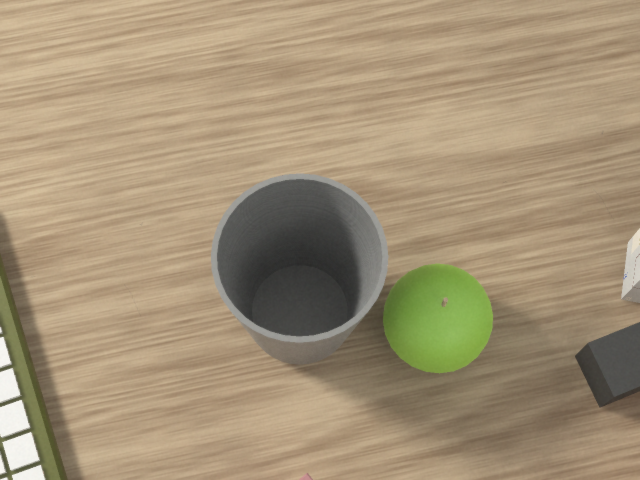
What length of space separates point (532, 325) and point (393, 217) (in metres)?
0.104

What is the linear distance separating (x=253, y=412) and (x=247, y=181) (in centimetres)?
14.1

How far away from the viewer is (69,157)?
71.1 cm

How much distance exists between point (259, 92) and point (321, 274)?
0.125 m

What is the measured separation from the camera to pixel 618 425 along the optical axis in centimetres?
66.4

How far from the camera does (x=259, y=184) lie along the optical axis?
591mm

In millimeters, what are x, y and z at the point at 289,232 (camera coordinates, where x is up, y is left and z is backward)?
(4, 17, -647)

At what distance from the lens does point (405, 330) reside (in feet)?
2.071

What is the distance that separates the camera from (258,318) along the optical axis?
677 mm

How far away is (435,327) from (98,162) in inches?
9.19

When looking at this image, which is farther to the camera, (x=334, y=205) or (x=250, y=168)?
(x=250, y=168)

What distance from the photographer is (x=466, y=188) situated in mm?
709

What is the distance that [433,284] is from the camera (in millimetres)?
632

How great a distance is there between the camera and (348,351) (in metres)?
0.675

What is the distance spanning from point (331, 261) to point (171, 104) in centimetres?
14.8

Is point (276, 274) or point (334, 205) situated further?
point (276, 274)

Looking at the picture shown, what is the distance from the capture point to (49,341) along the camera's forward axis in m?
0.674

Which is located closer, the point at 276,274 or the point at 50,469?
the point at 50,469

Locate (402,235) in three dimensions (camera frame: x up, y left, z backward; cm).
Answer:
(0.3, -4.9, -69.8)

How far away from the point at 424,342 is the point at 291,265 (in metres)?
0.102

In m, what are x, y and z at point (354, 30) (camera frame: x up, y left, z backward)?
(0.133, -0.022, -0.742)
